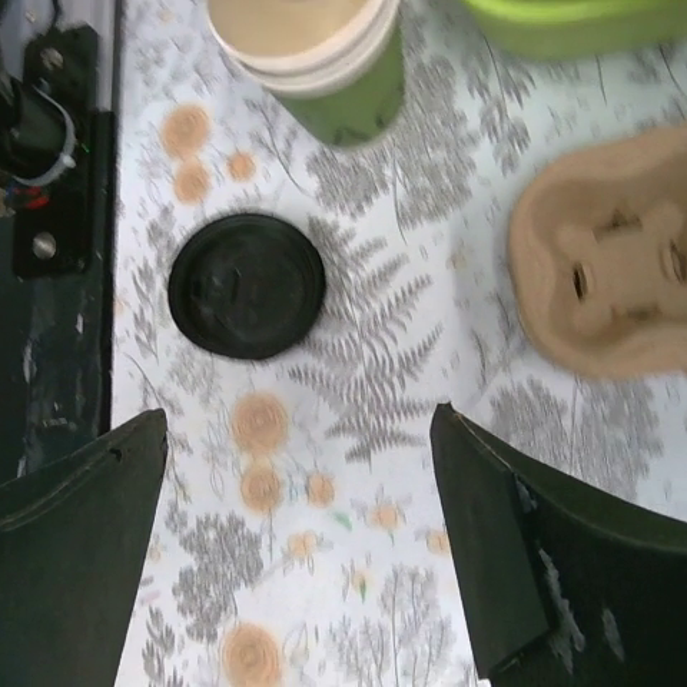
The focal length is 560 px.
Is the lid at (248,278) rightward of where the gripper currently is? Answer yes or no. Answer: No.
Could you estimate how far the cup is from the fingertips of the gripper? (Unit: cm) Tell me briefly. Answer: The gap from the gripper tips to the cup is around 17.0 centimetres.
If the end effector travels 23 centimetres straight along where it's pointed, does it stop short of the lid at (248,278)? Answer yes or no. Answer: No.
